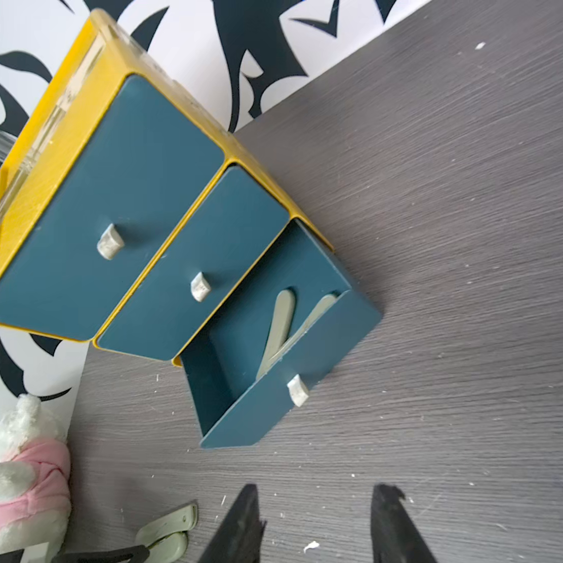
how far left-right is the bottom drawer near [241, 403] relative to the hand
Give it in cm. A rough figure will do. Just the number. Positive means right.
=> -7
Forward gap along the gripper's pointing direction between gripper tips and the bottom drawer (cm)? A rough figure will do. Just the number.
=> 16
